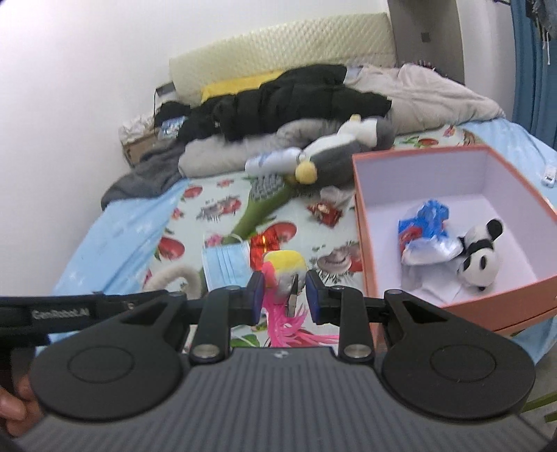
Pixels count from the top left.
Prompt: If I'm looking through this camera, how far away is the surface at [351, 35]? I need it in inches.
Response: Somewhere near 64.4 inches.

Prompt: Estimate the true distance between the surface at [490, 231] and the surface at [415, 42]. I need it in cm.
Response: Straight line: 218.6 centimetres.

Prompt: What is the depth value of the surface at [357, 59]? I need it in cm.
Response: Roughly 174.1 centimetres from the viewpoint.

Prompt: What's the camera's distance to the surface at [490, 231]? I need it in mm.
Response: About 307 millimetres.

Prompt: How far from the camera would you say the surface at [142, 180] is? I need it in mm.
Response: That's 873 millimetres.

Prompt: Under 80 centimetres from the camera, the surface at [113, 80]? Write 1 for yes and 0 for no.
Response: 0

